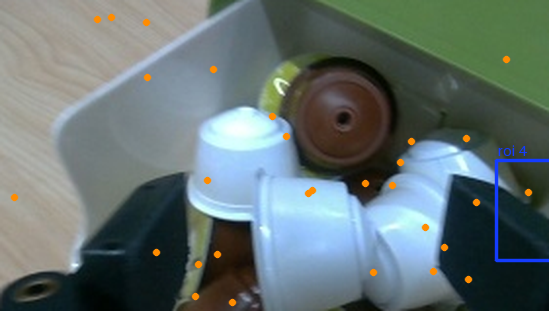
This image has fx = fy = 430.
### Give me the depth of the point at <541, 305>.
approx. 2.6 inches

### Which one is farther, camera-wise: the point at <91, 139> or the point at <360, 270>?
the point at <91, 139>

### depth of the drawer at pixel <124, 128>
approx. 6.3 inches

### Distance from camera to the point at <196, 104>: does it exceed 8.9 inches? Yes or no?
no

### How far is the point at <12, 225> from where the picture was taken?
approx. 9.0 inches

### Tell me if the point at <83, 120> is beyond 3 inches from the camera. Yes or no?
yes

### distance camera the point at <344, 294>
approx. 5.0 inches

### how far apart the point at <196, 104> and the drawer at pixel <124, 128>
approx. 1.3 inches

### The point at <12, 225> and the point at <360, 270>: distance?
approx. 7.8 inches

